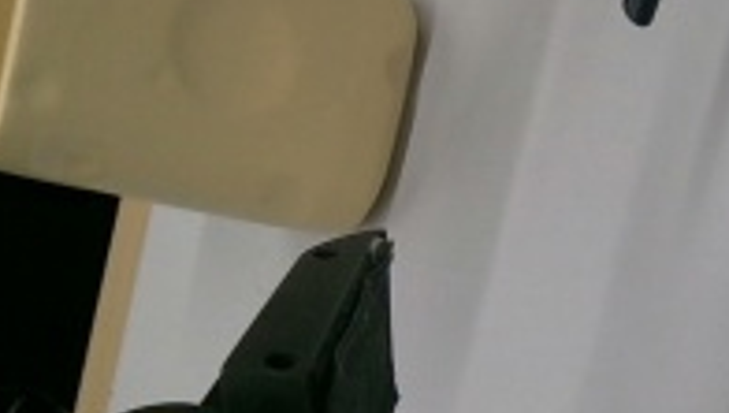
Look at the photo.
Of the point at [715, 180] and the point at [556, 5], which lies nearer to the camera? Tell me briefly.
The point at [715, 180] is the nearer one.
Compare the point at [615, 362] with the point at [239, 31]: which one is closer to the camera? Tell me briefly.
The closer one is the point at [615, 362].
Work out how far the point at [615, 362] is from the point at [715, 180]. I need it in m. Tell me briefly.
It's about 0.048 m.
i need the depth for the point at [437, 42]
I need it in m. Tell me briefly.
Somewhere near 0.261 m.
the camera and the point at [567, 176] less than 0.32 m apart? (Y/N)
Y.
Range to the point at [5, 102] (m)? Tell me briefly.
The camera is 0.200 m from the point at [5, 102].
